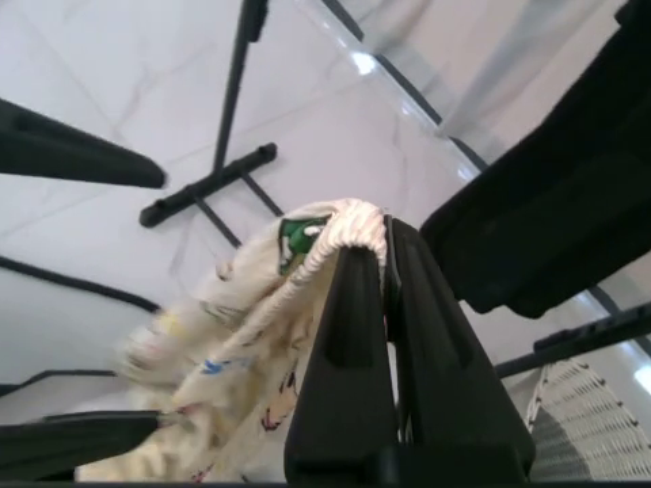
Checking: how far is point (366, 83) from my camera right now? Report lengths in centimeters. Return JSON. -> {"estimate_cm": 147.9}
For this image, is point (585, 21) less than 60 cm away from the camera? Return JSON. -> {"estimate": false}
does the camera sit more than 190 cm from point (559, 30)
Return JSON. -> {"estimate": false}
